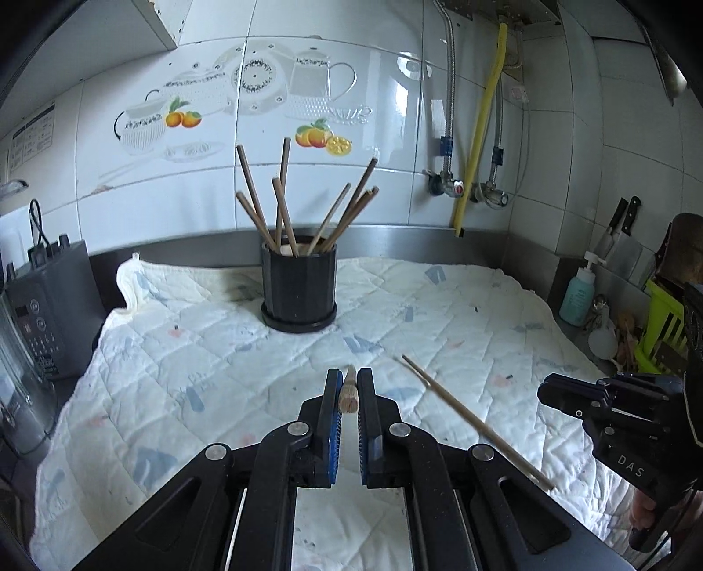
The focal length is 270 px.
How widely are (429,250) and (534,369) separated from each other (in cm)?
32.3

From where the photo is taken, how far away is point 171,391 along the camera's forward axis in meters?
0.241

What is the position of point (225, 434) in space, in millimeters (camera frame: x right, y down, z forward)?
(-117, 120, 210)

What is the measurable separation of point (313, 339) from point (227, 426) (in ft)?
0.550

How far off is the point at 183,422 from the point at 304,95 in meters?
0.494

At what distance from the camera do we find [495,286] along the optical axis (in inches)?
20.71

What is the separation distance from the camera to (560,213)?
46.4cm

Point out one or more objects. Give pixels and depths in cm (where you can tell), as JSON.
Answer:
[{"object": "tiled wall", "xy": [545, 146], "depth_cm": 44.5}, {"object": "white quilted cloth", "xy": [176, 365], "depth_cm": 27.7}, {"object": "black holder", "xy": [300, 286], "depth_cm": 34.1}, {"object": "chopstick", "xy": [348, 389]}, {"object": "green rack", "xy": [664, 334]}]

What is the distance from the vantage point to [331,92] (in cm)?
35.7

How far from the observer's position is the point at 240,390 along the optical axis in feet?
0.857

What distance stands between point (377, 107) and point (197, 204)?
360 mm

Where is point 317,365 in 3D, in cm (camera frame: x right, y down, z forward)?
(-4.0, 7.1, 31.2)

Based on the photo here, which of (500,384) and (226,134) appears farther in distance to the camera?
(226,134)

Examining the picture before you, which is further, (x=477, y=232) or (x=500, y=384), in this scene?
(x=477, y=232)

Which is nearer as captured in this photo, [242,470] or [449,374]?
[242,470]

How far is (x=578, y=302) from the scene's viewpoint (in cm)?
42.8

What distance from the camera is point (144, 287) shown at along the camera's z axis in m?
0.363

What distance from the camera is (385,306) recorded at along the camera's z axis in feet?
1.467
